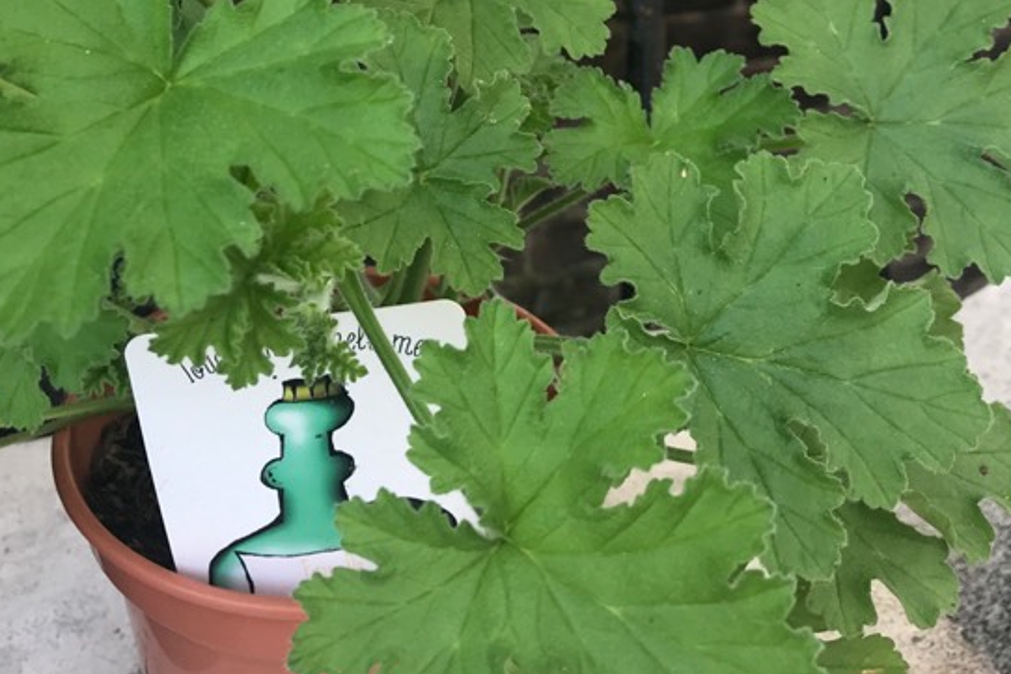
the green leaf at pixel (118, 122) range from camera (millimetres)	409
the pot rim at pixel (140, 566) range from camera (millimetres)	470
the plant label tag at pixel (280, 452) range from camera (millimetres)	478
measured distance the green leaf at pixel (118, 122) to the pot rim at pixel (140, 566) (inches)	4.5
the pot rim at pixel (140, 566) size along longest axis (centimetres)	10.9
